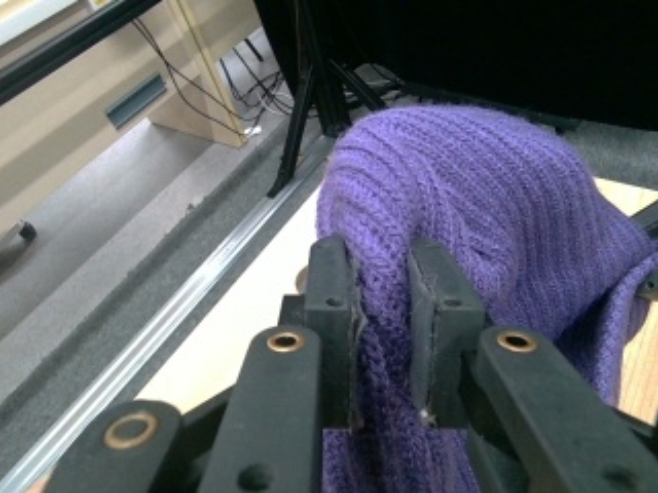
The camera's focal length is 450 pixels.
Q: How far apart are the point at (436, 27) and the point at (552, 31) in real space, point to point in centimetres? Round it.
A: 34 cm
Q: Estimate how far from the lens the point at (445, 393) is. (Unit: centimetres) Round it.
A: 8 cm
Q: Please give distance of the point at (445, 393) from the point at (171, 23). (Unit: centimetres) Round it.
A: 149 cm
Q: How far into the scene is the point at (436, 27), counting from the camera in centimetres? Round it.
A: 134 cm
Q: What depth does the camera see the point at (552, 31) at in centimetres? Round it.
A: 114 cm
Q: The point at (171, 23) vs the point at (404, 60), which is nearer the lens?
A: the point at (171, 23)
